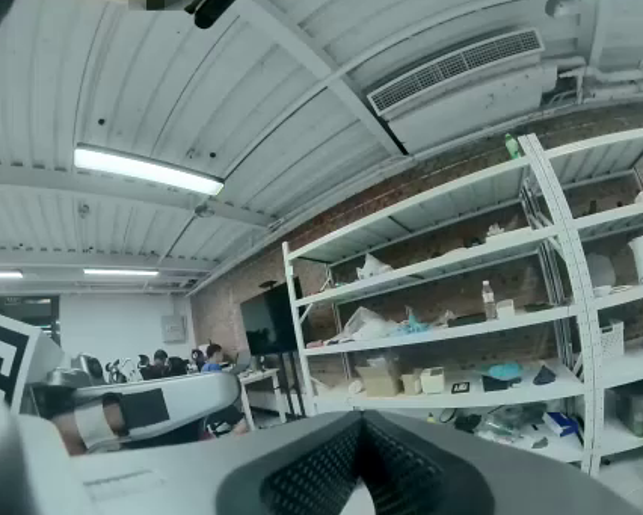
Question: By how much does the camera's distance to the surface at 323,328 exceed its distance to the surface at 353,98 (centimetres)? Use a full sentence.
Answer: The distance from the camera to the surface at 323,328 minus the distance to the surface at 353,98 comes out to 95 centimetres.

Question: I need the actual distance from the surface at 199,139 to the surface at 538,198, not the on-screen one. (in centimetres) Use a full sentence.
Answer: The real-world distance between the surface at 199,139 and the surface at 538,198 is approximately 269 centimetres.

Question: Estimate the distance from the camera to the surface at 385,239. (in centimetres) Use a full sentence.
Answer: The surface at 385,239 has a depth from the camera of 196 centimetres.

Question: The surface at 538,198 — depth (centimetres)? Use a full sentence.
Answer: The z-distance from the camera to the surface at 538,198 is 120 centimetres.

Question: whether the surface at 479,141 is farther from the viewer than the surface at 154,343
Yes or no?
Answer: no

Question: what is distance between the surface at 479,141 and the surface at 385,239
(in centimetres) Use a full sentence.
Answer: The Euclidean distance from the surface at 479,141 to the surface at 385,239 measures 119 centimetres.

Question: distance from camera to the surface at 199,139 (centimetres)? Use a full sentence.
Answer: The surface at 199,139 appears at a camera distance of 184 centimetres.

